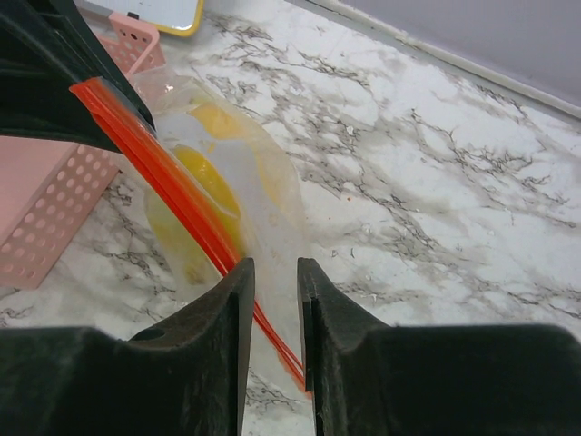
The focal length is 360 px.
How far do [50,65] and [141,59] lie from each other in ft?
0.87

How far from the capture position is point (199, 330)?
0.07 metres

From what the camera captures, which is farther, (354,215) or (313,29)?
(313,29)

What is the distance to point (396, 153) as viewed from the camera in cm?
41.0

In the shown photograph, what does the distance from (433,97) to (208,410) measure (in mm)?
458

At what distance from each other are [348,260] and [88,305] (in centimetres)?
26.0

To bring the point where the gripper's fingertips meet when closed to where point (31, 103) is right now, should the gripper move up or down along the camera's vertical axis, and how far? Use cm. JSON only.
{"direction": "up", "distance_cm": 6.2}

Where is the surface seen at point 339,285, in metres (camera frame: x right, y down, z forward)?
(0.047, 0.065, 0.355)

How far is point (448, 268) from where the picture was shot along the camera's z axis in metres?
0.36

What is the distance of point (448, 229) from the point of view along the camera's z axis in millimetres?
377

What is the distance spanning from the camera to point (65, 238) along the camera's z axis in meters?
0.36

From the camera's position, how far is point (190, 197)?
132 mm

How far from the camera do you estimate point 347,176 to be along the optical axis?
0.40 metres

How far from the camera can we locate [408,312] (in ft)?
1.14

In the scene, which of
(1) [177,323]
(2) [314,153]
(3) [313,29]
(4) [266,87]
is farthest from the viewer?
(3) [313,29]

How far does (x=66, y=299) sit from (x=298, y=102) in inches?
12.98

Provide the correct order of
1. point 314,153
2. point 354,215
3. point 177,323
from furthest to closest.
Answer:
point 314,153 > point 354,215 > point 177,323

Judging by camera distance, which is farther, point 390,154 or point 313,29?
point 313,29

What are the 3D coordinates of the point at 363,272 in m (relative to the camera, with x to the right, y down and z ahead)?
(0.072, 0.053, 0.360)

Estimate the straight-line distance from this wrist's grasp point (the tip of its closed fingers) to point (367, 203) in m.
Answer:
0.26

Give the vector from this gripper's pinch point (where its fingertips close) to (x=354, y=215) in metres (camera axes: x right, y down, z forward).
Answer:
(0.073, -0.022, 0.232)

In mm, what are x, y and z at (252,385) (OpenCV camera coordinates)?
(-36, 150, 323)

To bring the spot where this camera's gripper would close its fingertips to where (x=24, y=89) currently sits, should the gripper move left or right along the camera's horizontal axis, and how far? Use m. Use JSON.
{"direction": "left", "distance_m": 0.091}

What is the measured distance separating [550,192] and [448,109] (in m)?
0.15

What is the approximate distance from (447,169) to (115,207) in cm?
36.8

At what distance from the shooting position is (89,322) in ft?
1.12

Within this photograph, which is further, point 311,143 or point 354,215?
point 311,143
